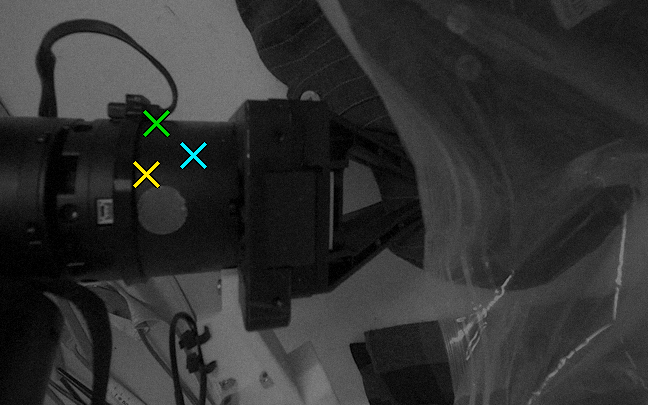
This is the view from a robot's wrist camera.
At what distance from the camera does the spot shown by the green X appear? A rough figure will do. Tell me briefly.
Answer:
About 113 mm from the camera.
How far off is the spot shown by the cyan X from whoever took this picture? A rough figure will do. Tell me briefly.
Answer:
108 mm or so.
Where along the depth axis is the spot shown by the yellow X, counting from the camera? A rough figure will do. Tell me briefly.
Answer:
Looks like 103 mm.
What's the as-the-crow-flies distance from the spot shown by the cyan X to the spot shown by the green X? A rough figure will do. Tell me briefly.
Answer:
I get 19 mm.
